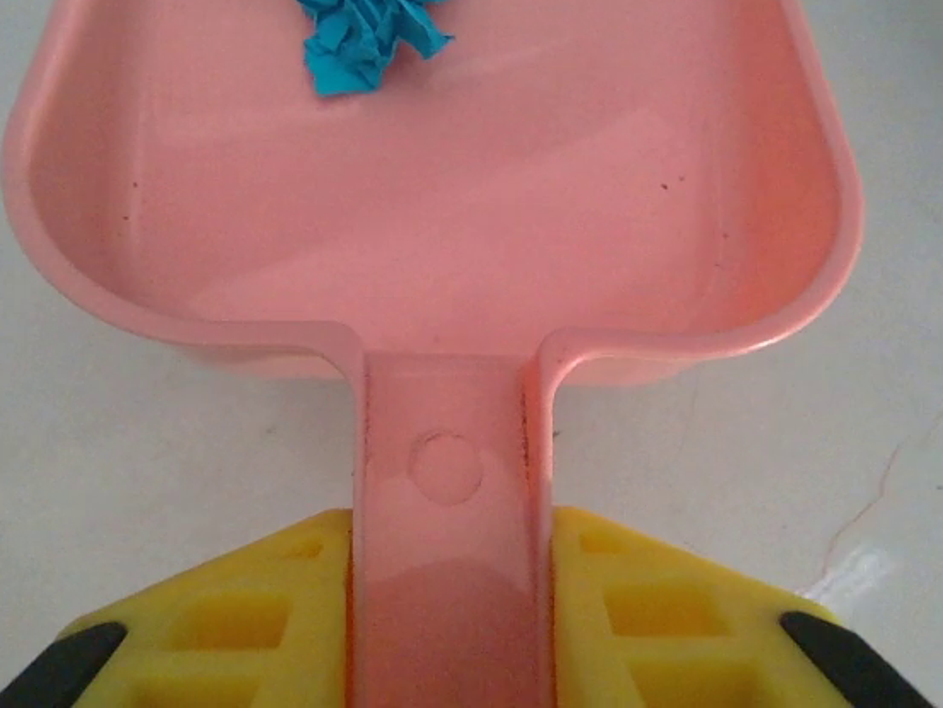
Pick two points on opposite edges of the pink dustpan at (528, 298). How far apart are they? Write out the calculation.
Physical span ≈ 11.1 cm
Edge pixels: (69, 298), (834, 298)
Apparent span = 834 - 69 = 765 px
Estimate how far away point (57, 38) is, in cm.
11.3
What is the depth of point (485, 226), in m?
0.141
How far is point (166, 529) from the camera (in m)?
0.186
